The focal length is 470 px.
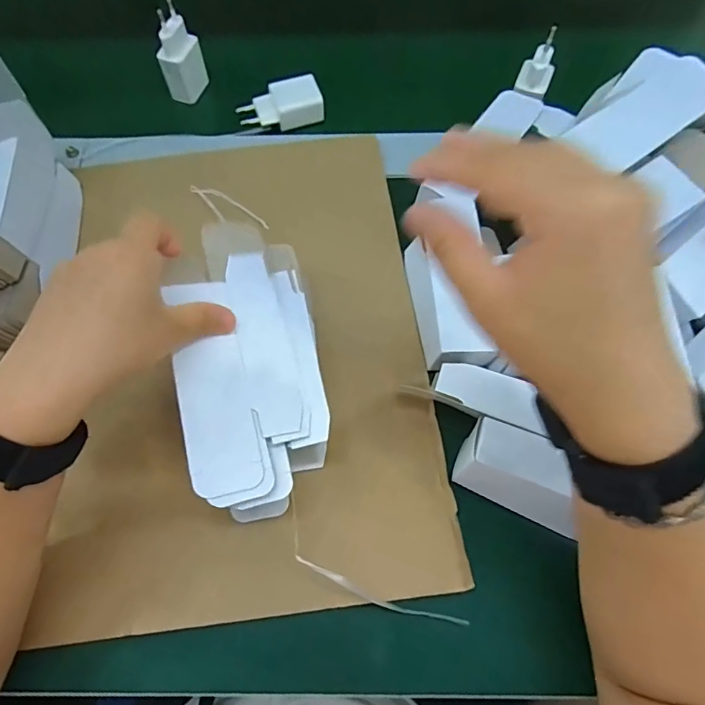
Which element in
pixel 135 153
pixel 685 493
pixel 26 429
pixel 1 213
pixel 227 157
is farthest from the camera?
pixel 227 157

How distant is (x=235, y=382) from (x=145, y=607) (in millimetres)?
158

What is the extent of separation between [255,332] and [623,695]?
0.956ft

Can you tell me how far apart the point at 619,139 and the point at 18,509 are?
1.372ft

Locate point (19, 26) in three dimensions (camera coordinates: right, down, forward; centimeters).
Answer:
(-42.8, -41.6, 60.5)

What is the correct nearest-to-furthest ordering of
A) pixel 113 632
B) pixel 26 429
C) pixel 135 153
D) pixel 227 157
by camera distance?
1. pixel 26 429
2. pixel 113 632
3. pixel 135 153
4. pixel 227 157

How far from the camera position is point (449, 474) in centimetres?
32.6

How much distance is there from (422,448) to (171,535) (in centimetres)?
18.6

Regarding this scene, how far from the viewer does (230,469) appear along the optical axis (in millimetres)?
267

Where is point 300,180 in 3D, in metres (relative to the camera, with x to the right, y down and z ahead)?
(-0.060, -0.195, 0.545)

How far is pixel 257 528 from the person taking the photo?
319mm

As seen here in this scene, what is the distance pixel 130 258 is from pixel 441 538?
0.828 ft

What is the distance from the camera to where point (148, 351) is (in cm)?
24.1

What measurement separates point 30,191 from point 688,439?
1.433 feet

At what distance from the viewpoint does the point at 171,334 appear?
0.257m

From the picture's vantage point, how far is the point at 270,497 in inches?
10.73

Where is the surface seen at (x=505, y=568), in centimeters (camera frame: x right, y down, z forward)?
(9.9, 14.1, 30.1)

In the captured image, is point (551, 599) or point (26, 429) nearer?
point (26, 429)

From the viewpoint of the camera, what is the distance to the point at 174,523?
1.039ft

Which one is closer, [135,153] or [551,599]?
[551,599]

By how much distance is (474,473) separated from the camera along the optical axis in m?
0.322

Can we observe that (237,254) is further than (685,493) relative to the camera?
Yes

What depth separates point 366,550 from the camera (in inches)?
12.25
